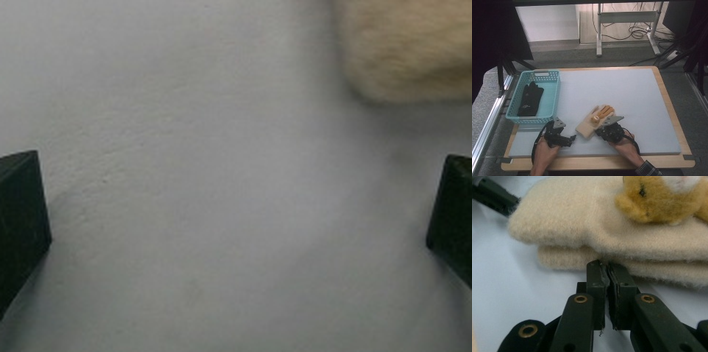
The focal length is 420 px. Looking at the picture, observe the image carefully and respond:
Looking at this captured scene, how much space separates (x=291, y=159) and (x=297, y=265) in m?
0.028

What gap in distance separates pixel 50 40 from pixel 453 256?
118 mm

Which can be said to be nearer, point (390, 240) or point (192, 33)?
point (390, 240)

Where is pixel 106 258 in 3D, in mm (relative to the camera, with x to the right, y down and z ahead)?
(-30, 19, 93)

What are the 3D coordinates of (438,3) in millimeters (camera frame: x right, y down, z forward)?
(48, -41, 101)

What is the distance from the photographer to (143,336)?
87mm

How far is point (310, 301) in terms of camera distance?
9.4 cm

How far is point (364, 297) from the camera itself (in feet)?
0.314

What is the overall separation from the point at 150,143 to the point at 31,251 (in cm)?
4.0

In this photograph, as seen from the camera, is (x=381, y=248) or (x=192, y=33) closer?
(x=381, y=248)

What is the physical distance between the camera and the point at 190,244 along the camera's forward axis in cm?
9.7

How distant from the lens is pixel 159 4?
12.8cm

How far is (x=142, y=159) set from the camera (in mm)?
105

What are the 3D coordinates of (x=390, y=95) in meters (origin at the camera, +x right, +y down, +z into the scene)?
(0.039, -0.020, 0.108)

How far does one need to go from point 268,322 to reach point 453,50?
74mm

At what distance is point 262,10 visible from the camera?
0.131m

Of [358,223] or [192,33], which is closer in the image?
[358,223]

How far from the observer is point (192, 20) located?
12.7 cm

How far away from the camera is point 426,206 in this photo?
0.108 metres

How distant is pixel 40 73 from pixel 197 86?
0.044 meters
